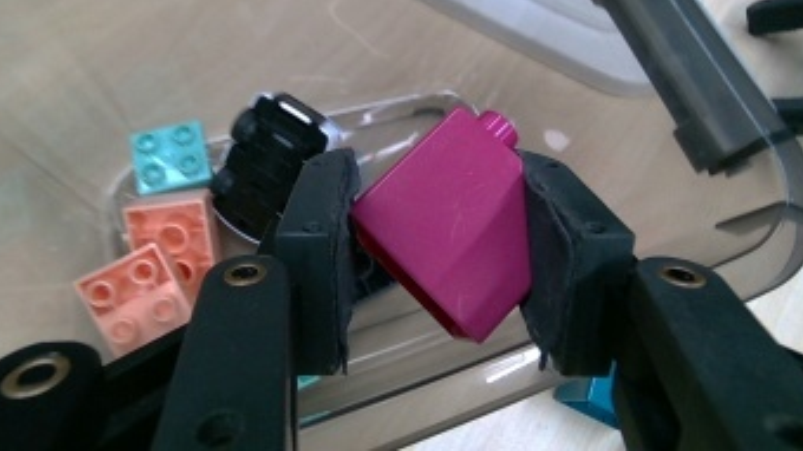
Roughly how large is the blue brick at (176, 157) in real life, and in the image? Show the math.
Physical size: about 3.3 cm
Opposite edges: (132, 166), (207, 151)
Size in the image = sqrt((207 - 132)^2 + (166 - 151)^2) = 76 px
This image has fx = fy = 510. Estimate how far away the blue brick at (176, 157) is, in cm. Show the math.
Distance from the camera = focal length * physical size / size in the image = 510 * 3.3 / 76 = 22.1 cm
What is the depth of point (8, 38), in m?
0.170
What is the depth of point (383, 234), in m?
0.095
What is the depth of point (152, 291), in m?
0.195
